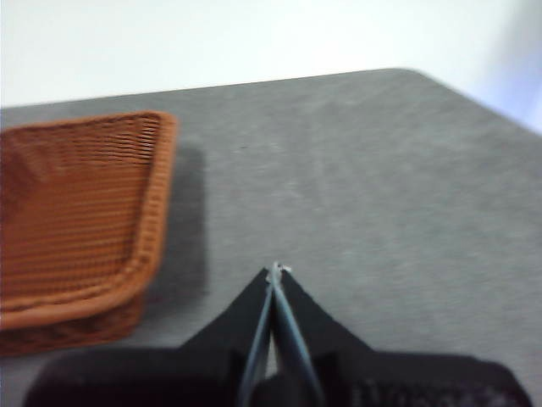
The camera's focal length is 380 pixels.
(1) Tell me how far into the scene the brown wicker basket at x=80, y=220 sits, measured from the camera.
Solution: 0.350 m
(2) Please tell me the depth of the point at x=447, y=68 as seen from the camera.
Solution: 0.779 m
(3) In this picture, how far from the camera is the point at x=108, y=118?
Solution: 0.420 m
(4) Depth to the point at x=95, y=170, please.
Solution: 0.432 m
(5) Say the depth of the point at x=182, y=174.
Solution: 0.437 m
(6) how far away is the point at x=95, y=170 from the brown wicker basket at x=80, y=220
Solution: 0.101 m
